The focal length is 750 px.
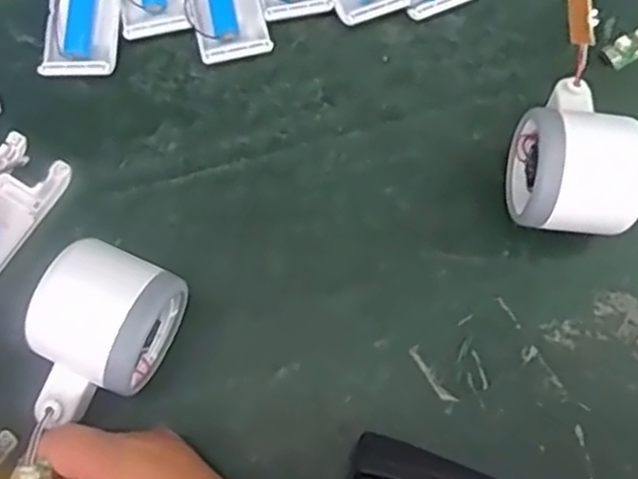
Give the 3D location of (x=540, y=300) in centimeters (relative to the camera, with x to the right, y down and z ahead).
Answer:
(11.4, 3.1, 38.7)

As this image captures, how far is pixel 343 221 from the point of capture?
393 mm

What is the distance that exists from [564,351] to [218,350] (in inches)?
6.86

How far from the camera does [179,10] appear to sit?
1.348 ft

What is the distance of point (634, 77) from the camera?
0.421m

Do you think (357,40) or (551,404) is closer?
(551,404)

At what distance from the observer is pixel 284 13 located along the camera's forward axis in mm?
417

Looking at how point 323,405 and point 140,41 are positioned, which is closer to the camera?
point 323,405

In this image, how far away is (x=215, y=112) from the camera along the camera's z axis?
15.92 inches

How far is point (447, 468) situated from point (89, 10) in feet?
0.978

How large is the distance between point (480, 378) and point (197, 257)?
0.155 m

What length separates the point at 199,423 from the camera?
357 millimetres

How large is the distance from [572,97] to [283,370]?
204 mm

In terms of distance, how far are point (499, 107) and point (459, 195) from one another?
5.7 centimetres

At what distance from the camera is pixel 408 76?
0.418m

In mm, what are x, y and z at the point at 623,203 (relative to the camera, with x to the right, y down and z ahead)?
(145, -17, 360)

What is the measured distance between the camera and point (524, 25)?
430 millimetres

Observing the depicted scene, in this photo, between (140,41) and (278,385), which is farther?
(140,41)

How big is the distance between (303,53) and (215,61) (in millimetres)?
50

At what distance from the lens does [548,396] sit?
1.224ft

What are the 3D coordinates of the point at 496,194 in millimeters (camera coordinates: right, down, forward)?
(95, -24, 402)
